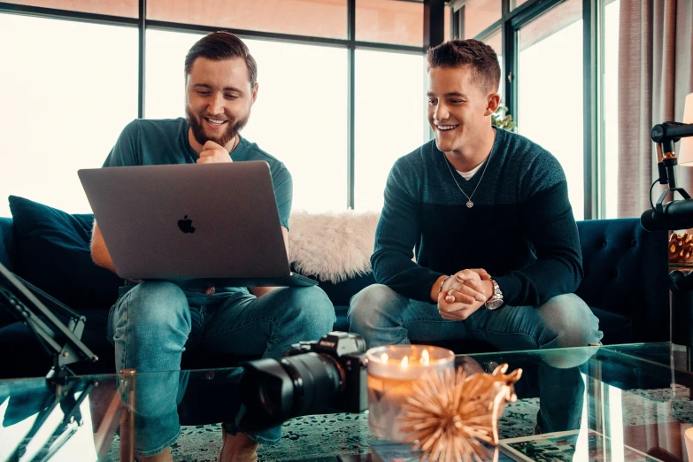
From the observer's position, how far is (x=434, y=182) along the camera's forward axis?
1550 millimetres

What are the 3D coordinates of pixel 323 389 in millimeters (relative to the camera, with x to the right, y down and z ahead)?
(-25, 172, 585)

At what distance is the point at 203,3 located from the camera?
4469 mm

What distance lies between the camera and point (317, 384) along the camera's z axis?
0.57 m

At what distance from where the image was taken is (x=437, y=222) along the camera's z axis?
1.53 m

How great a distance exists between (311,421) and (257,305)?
1.70 ft

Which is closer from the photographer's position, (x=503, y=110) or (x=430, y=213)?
(x=430, y=213)

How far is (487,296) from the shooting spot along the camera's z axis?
4.12ft

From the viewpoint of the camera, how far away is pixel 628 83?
9.62 ft

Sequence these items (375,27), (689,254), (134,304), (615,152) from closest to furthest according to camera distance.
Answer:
(134,304) < (689,254) < (615,152) < (375,27)

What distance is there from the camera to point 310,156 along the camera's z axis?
470 cm

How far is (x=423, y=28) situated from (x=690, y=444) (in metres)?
4.67

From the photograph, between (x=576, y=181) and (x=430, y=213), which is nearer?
(x=430, y=213)

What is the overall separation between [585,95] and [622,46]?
37 cm

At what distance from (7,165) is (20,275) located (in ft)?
9.34

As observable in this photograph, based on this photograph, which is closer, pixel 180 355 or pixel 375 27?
pixel 180 355

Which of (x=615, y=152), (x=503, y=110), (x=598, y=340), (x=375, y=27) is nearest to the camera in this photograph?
(x=598, y=340)

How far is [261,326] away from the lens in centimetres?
128

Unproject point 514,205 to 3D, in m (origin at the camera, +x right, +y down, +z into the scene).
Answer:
(0.46, -0.07, 1.47)

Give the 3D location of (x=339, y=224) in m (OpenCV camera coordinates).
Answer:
(-0.03, -0.03, 2.14)

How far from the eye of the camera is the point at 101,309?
1719 mm

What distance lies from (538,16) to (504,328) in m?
3.22

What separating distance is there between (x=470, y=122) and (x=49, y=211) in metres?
1.39
